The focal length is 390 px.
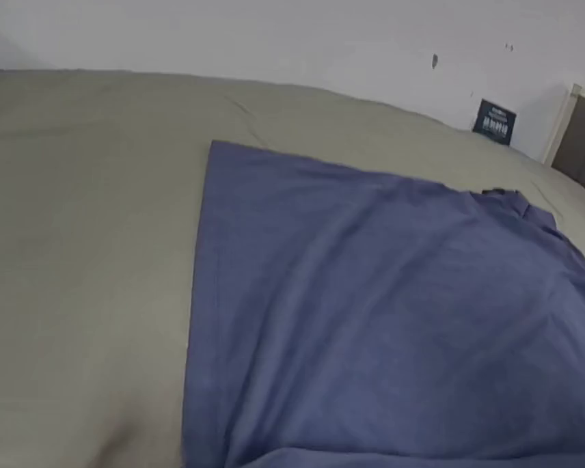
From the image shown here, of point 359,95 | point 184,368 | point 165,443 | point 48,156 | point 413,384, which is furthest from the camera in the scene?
point 359,95

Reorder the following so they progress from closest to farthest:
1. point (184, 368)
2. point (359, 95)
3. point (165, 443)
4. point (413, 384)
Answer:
point (165, 443) → point (184, 368) → point (413, 384) → point (359, 95)

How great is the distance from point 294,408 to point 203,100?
0.64 m

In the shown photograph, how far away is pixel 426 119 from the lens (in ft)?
3.69

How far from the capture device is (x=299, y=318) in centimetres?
28.2

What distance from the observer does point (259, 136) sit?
1.938 ft

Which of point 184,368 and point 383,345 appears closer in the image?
point 184,368

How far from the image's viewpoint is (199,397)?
207mm

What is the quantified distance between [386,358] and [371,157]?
0.42m

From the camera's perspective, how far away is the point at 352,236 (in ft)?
1.30

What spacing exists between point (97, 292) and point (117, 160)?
0.761 feet

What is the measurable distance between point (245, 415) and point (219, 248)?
0.16 meters

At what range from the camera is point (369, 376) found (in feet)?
0.83

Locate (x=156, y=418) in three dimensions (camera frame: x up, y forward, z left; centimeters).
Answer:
(-10.2, 18.8, 7.2)

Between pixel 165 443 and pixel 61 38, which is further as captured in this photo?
pixel 61 38

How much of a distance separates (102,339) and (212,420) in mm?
91

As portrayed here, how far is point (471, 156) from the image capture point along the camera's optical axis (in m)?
0.89

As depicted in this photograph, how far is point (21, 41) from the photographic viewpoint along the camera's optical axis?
2.904ft

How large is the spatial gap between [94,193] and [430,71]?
1153 millimetres

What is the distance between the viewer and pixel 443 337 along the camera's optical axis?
0.31m

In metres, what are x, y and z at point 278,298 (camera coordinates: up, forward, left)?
(-0.049, 0.292, 0.010)

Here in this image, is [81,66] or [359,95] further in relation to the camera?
[359,95]

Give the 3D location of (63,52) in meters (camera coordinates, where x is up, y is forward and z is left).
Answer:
(0.572, 0.940, 0.611)
